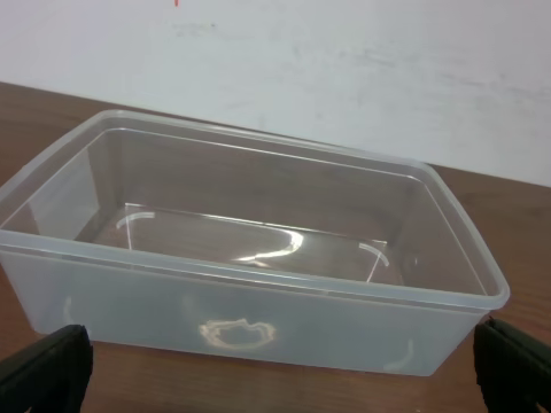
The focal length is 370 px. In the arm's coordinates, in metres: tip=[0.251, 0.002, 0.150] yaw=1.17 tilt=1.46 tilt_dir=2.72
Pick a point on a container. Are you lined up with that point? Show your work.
Container: at (195, 236)
Going straight down, the gripper lands: below the picture
Gap right in the picture ≈ -0.067 m
Gap up in the picture ≈ 0.231 m
Picture right, in the arm's axes = (cos(yaw), sin(yaw)) = (cos(1.17), sin(1.17)) = (0.390, 0.921)
Picture up, in the arm's axes = (-sin(yaw), cos(yaw)) = (-0.921, 0.390)
Move = gap right × picture right + gap up × picture up = -0.067 × (0.390, 0.921) + 0.231 × (-0.921, 0.390) = (-0.239, 0.028) m
New position = tip + move = (0.251, 0.002) + (-0.239, 0.028) = (0.012, 0.030) m
Distance to move = √((-0.239)² + 0.028²) = 0.241 m
Lined up (within 0.02 m)? 0.241 ≥ 0.02, so no
